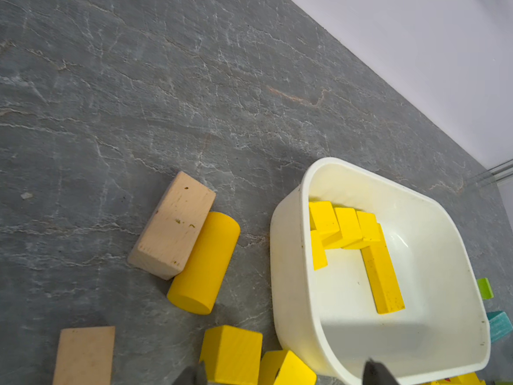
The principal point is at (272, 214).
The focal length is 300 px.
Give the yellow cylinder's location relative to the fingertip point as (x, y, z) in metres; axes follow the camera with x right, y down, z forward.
(-0.052, -0.007, 0.087)
